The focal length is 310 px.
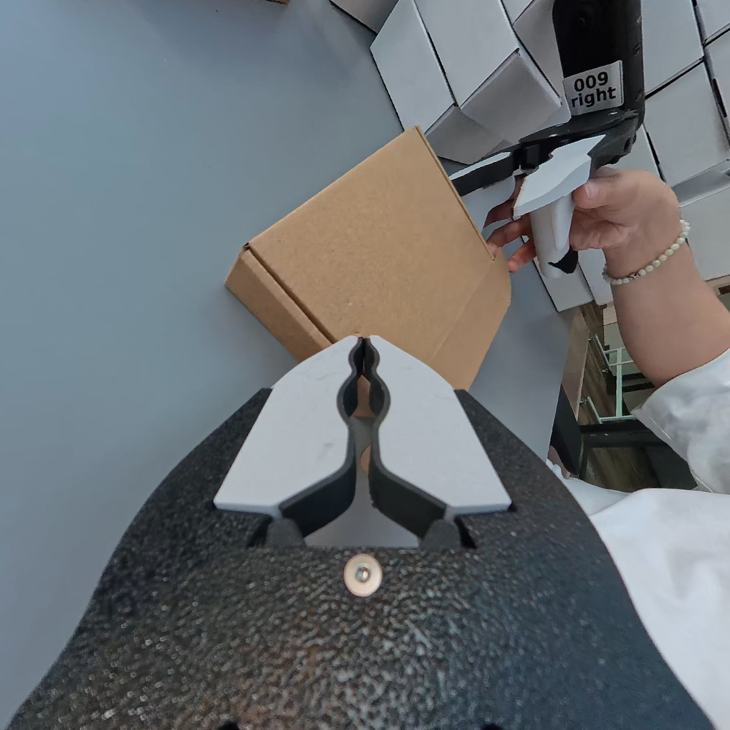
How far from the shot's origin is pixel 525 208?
0.601 ft

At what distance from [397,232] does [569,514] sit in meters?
0.15

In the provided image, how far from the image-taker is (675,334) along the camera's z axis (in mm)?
333

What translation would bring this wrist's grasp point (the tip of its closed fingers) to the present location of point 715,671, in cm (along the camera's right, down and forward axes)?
(26.3, 24.1, 8.6)

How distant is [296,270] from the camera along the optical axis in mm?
132

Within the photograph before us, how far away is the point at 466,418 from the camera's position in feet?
0.27

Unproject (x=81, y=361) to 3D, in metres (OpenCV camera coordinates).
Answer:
(-0.104, -0.001, 0.113)

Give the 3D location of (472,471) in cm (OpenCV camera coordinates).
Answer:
(2.5, 2.4, 7.0)

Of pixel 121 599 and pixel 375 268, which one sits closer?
pixel 121 599

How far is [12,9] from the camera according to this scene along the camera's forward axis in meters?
0.12

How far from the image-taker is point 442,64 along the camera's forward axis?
0.27 meters

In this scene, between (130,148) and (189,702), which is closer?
(189,702)

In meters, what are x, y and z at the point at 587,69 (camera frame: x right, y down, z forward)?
(0.164, -0.217, 0.225)

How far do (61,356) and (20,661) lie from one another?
92 millimetres

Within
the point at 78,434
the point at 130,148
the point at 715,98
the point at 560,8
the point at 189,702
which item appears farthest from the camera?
the point at 715,98

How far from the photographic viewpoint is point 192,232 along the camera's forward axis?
0.494 feet

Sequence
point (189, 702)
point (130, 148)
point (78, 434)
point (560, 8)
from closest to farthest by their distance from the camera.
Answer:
1. point (189, 702)
2. point (78, 434)
3. point (130, 148)
4. point (560, 8)

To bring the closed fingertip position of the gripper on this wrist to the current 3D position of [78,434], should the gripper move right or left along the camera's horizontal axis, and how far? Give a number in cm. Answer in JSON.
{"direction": "left", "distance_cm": 10.1}

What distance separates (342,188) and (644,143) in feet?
1.45

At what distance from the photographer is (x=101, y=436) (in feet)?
0.37

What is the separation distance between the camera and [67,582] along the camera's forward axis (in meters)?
0.10

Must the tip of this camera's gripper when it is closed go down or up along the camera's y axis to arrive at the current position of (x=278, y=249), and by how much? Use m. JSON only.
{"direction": "up", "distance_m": 0.038}

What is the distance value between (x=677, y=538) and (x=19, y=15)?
0.58m

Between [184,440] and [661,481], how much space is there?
13.621ft

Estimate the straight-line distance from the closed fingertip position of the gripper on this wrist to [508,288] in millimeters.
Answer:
167

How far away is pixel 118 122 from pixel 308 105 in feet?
0.46

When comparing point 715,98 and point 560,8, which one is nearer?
point 560,8
